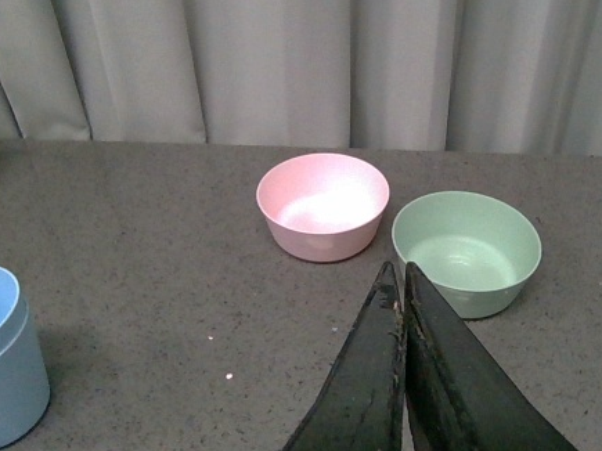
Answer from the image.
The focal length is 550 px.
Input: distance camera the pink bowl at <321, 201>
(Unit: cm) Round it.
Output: Roughly 56 centimeters
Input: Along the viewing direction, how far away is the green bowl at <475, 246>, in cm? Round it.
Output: Roughly 50 centimeters
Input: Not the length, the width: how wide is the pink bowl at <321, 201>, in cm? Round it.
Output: Roughly 11 centimeters
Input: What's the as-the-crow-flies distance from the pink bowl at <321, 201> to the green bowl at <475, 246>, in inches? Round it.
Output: Roughly 6 inches
